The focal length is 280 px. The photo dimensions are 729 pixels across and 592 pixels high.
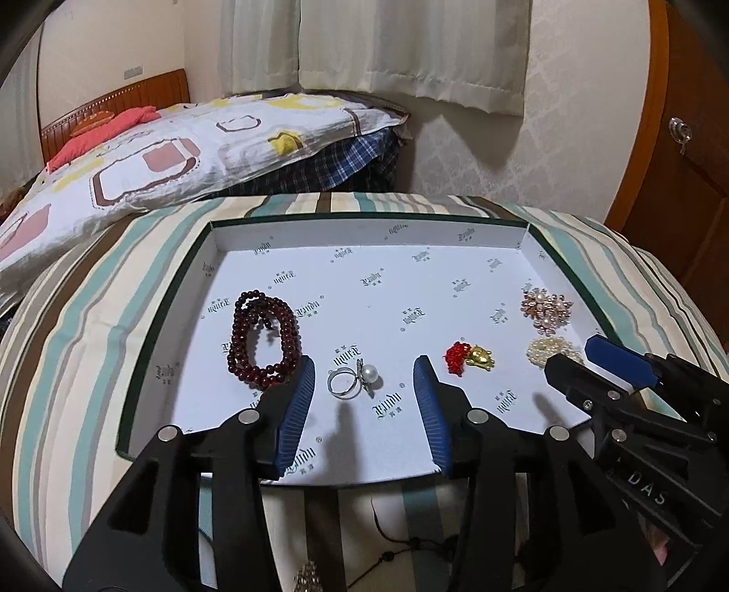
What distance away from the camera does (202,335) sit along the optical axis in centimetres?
17.8

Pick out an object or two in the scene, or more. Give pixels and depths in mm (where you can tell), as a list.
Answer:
- silver pearl ring (356, 380)
- red knot (456, 357): 169 mm
- coiled dark red bead strand (264, 339)
- striped bedcover (113, 319)
- shallow white tray (365, 237): 257 mm

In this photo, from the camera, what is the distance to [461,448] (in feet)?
0.220

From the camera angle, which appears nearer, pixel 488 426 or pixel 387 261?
pixel 488 426

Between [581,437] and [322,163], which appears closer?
[581,437]

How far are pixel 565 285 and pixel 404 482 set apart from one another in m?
0.219

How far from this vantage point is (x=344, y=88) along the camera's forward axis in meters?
0.776

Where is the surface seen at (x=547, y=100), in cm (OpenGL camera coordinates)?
(49.9, 52.8, -50.4)

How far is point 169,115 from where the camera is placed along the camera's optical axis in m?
1.201

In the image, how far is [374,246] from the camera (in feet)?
0.865

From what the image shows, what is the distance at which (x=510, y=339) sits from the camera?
192mm

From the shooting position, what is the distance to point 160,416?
12.4 centimetres

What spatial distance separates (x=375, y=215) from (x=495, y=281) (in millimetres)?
126

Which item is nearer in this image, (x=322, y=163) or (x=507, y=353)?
(x=507, y=353)

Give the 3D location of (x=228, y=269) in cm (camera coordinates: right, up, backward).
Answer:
(-12.1, 2.1, -22.9)

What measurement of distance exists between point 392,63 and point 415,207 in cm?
66.7

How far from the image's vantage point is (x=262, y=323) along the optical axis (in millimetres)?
190

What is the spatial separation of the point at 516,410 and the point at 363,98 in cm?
104.5
